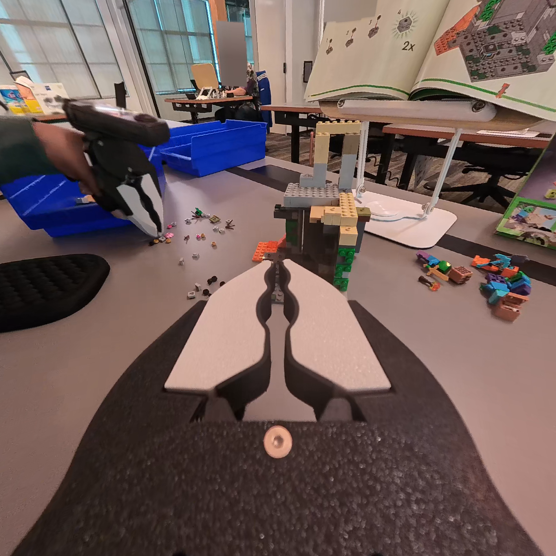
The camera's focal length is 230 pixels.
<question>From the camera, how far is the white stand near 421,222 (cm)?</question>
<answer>40.7</answer>
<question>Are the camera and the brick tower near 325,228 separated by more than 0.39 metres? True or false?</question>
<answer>False</answer>
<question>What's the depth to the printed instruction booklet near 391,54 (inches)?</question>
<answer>12.3</answer>
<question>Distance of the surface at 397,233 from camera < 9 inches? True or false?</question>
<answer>False</answer>
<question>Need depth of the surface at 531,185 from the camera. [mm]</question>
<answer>327</answer>
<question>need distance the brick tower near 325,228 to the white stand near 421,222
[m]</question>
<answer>0.265</answer>
